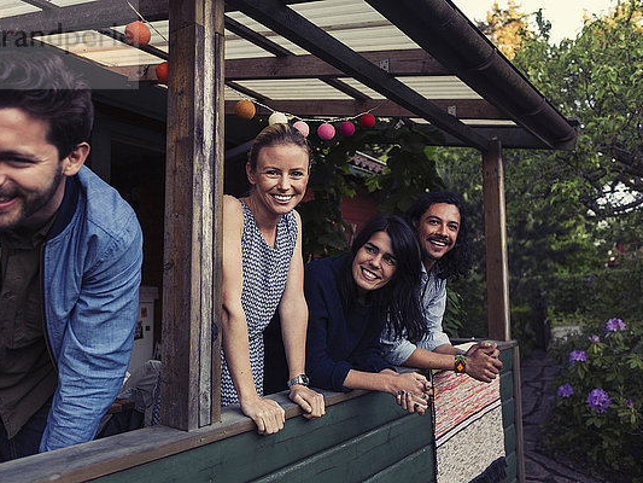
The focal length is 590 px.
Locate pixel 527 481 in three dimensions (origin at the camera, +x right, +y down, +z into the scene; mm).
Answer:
(1907, 2214, 5498)

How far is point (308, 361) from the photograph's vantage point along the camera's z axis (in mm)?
2435

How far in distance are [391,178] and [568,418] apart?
3513mm

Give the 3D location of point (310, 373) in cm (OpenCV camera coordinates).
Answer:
(-4, 54, 243)

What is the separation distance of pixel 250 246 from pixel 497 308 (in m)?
3.02

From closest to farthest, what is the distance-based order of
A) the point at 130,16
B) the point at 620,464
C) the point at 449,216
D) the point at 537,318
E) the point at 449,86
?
the point at 130,16
the point at 449,216
the point at 449,86
the point at 620,464
the point at 537,318

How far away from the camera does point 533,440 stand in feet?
22.0

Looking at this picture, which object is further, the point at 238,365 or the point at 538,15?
the point at 538,15

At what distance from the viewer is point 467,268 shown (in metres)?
3.48

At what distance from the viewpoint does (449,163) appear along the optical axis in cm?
1025

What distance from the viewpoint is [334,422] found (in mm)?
2336

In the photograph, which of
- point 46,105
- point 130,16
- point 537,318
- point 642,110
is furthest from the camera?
point 537,318

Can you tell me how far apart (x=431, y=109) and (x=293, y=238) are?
1881 millimetres

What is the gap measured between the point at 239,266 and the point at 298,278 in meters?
0.39

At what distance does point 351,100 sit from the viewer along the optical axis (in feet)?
14.7

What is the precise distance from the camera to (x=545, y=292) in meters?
10.9

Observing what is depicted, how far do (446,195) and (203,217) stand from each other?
1955 millimetres

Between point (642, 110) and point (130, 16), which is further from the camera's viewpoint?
point (642, 110)

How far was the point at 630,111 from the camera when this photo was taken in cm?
769

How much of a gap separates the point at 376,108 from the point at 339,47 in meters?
1.48

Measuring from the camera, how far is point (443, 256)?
11.1 feet

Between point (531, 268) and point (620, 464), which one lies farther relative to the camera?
point (531, 268)

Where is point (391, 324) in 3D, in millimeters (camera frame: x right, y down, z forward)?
(326, 386, 2771)
